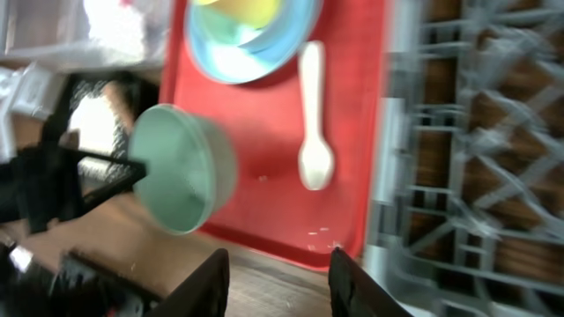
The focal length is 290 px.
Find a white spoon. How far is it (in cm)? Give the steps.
Pixel: (315, 159)
Edge pixels: (316, 40), (316, 189)
Size in pixels = 189 - 40 = 149 px
True size ~ 15.6 cm
Distance = focal length * true size / size in pixels = 290 * 15.6 / 149 = 30.4 cm
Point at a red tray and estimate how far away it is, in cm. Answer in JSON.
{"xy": [291, 221], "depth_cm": 31.5}
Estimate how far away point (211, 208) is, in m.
0.256
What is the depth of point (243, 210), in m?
0.346
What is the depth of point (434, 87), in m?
0.251
